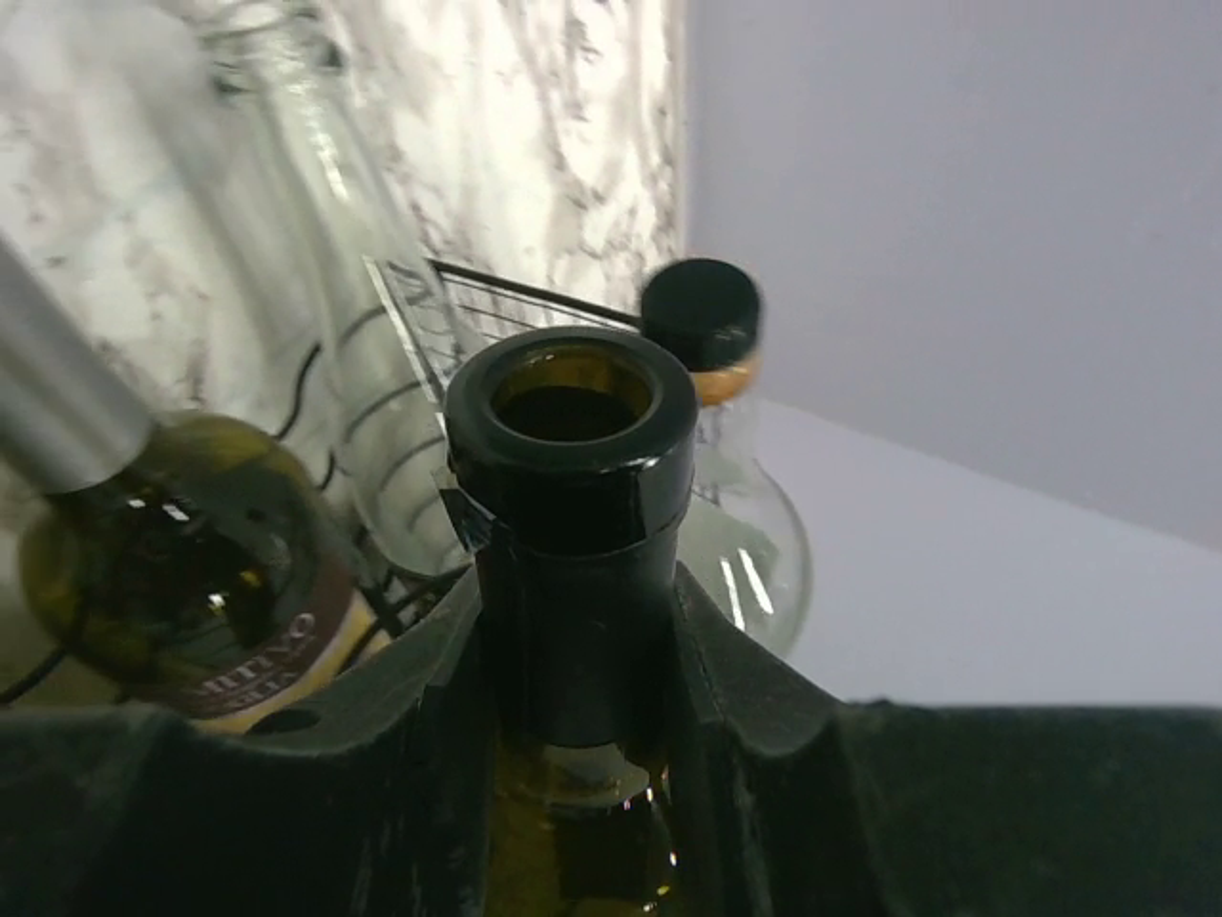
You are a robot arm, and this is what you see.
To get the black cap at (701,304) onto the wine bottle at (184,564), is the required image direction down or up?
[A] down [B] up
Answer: A
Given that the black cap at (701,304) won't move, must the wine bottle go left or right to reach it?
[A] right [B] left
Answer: A
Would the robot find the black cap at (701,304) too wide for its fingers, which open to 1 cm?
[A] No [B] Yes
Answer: B
